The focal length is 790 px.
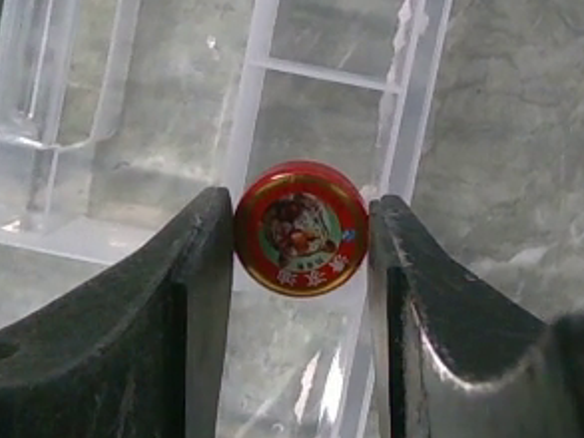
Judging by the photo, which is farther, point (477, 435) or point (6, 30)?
point (6, 30)

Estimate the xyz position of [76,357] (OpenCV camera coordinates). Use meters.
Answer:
(-0.020, 0.013, 0.076)

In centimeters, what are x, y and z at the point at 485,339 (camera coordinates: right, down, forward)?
(1.9, 1.2, 7.9)

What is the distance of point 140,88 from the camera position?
0.181 metres

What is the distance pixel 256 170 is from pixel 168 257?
7.6 centimetres

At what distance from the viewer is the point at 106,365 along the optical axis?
0.072m

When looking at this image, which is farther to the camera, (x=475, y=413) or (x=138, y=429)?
(x=138, y=429)

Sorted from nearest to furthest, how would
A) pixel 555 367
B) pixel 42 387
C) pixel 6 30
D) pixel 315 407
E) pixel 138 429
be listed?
pixel 555 367
pixel 42 387
pixel 138 429
pixel 6 30
pixel 315 407

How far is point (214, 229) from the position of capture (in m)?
0.124

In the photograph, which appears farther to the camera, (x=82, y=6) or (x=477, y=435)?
(x=82, y=6)

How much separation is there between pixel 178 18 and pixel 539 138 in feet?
0.285

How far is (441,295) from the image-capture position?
9.3cm

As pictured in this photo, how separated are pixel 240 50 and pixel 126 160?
0.121 feet

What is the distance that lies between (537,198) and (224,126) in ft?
0.243

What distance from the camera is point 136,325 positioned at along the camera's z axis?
0.282 feet

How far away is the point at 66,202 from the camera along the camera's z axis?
188 millimetres

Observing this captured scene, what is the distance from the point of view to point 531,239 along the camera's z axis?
181mm

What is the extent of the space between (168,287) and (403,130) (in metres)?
0.093

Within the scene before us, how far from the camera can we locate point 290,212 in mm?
149

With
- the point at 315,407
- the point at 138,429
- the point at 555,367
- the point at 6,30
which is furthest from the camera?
the point at 315,407

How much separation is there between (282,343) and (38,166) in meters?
0.071

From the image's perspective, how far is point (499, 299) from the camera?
9.4cm

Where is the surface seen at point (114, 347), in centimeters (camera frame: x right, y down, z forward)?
(-1.7, 1.2, 7.9)
